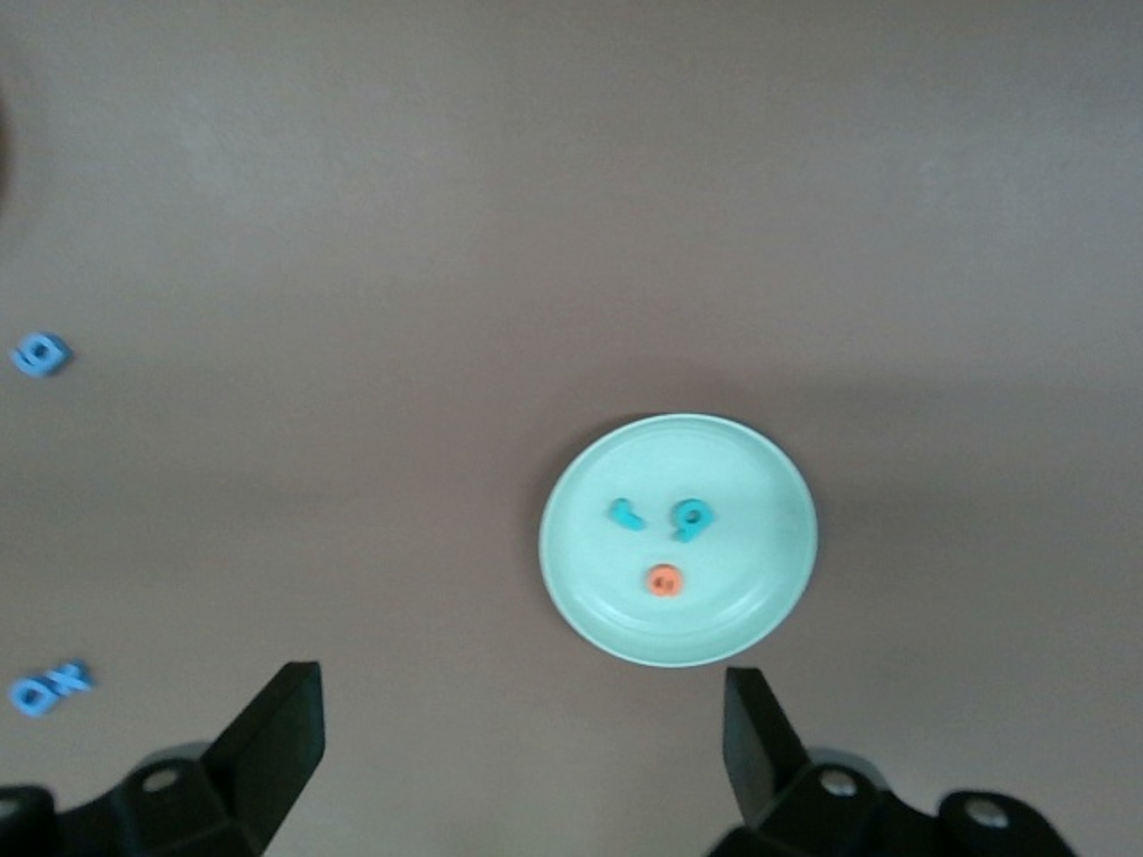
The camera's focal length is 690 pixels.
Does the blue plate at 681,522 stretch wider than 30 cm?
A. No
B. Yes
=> A
